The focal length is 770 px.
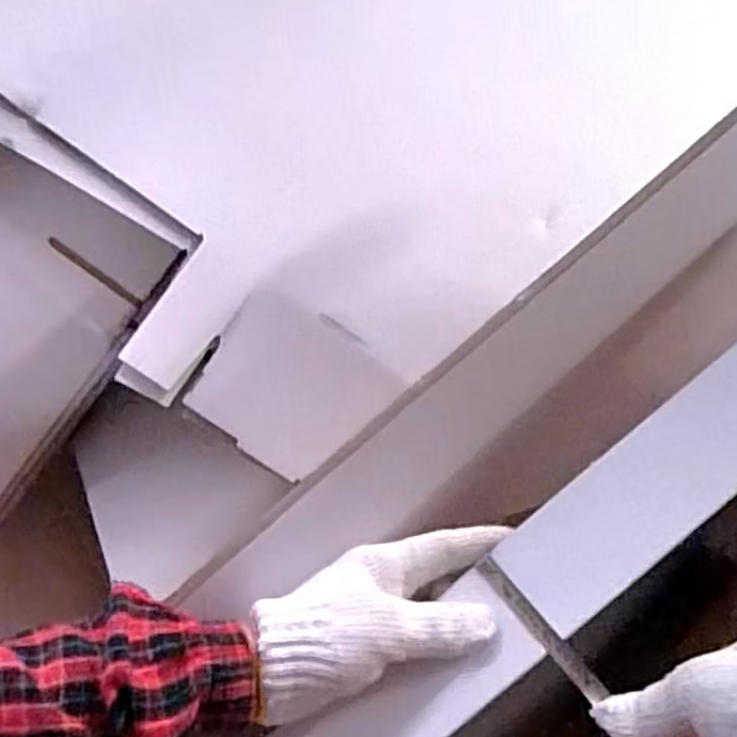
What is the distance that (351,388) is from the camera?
1.980 feet

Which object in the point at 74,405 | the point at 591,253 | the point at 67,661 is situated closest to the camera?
the point at 67,661

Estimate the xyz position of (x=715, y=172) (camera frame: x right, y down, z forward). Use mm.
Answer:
(193, -105, 441)

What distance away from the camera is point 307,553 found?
398mm

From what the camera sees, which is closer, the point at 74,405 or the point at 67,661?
the point at 67,661

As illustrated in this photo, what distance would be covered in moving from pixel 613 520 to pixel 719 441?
0.218 ft

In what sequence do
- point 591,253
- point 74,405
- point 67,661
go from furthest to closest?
point 74,405, point 591,253, point 67,661

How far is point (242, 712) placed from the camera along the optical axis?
346mm

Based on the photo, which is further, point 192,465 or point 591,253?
point 192,465

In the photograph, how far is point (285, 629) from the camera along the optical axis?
0.35 m

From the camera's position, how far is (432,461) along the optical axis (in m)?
0.42

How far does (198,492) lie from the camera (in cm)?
68.4

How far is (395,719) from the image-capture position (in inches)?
14.49

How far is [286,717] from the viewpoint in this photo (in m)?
0.37

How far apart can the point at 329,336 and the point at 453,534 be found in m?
0.25

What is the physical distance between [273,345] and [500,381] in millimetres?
233

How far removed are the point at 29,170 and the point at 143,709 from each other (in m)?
0.45

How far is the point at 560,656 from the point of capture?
1.203 ft

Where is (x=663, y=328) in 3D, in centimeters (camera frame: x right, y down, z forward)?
(18.5, -2.1, 48.6)

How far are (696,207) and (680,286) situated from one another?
2.22 inches

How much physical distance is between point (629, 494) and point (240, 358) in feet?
1.05

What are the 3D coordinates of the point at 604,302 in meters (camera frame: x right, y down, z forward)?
(0.133, -0.034, 0.439)
